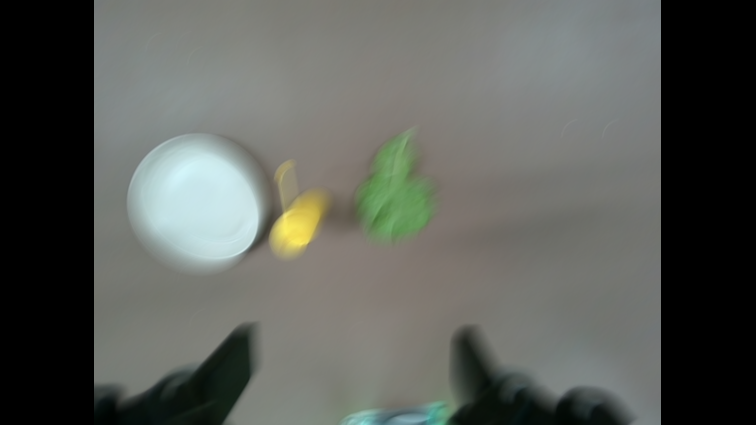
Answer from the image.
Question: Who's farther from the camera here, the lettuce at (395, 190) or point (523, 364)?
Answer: point (523, 364)

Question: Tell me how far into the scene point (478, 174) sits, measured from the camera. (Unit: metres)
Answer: 0.544

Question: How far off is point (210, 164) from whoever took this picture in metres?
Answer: 0.528

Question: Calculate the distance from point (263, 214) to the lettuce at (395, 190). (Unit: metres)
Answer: 0.208

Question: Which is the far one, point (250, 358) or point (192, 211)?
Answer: point (192, 211)

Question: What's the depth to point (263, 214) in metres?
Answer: 0.531

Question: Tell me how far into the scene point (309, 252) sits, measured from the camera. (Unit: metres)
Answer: 0.574

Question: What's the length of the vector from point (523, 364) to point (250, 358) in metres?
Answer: 0.628

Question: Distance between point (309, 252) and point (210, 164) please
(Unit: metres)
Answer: 0.208

